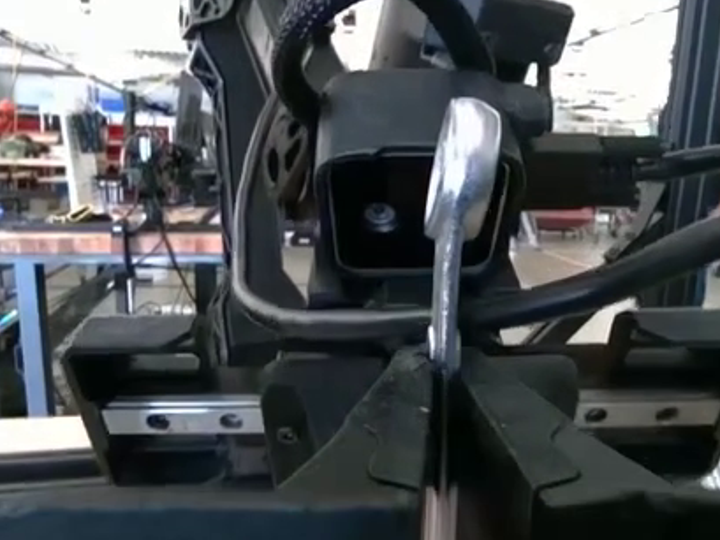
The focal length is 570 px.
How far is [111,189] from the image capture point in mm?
1978

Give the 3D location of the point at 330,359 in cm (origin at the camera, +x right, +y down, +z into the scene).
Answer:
(-0.7, 2.2, 13.9)

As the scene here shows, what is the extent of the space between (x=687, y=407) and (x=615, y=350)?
0.082 ft

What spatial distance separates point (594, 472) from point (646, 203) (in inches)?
18.72

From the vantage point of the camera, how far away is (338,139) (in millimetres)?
136

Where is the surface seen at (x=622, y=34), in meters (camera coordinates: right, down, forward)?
(1.956, -1.755, 4.126)

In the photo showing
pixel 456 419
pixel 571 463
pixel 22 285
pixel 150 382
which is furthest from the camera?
pixel 22 285

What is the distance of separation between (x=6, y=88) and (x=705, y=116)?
5.56 m

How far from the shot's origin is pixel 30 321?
1625mm

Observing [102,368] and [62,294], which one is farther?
[62,294]

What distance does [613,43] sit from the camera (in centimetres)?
413.8

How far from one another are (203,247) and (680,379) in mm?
1578

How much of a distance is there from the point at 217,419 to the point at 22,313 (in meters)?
1.71

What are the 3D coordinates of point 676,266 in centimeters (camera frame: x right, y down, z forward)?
(6.0, -0.1, 10.3)

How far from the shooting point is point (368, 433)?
0.231ft

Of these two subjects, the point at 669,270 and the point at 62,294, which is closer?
the point at 669,270

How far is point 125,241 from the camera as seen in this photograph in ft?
5.29

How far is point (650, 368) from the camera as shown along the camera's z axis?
0.15 meters

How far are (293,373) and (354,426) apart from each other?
0.203 ft

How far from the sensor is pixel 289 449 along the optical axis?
0.14 m

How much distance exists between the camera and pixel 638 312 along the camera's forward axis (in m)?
0.15

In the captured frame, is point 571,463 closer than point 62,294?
Yes

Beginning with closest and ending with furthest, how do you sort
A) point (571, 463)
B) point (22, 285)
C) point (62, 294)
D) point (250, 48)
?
point (571, 463)
point (250, 48)
point (22, 285)
point (62, 294)
